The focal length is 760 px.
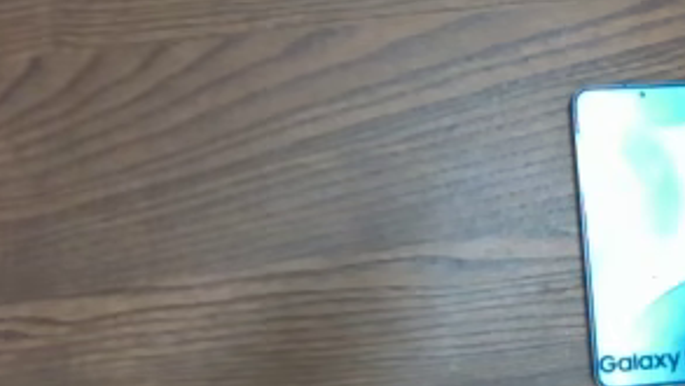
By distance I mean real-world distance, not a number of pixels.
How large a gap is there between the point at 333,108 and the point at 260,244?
3.09 inches

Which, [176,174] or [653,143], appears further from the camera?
[176,174]

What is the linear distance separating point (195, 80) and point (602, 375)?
25.6 cm

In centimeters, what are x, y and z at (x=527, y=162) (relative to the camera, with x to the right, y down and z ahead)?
(9.7, -1.6, 39.1)

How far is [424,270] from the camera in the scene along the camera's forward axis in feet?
1.273

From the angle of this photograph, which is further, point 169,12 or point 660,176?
point 169,12

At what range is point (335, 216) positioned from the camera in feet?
1.298

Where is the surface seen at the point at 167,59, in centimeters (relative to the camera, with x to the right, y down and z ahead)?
(-8.6, -6.7, 41.4)

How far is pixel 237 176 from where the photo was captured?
15.86 inches

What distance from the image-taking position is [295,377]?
38.6 cm

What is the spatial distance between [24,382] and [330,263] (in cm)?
15.7

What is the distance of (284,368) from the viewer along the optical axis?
38.7 cm

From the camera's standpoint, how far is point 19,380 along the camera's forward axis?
39.7 centimetres

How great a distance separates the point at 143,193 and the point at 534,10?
222 millimetres

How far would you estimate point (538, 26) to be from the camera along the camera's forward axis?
1.316 feet

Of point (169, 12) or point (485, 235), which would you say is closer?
point (485, 235)

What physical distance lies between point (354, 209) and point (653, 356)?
0.562ft

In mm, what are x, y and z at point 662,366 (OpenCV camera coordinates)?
(163, 89, 363)

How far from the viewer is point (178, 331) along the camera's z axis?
15.52 inches

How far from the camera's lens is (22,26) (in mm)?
423

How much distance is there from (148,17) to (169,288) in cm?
13.9
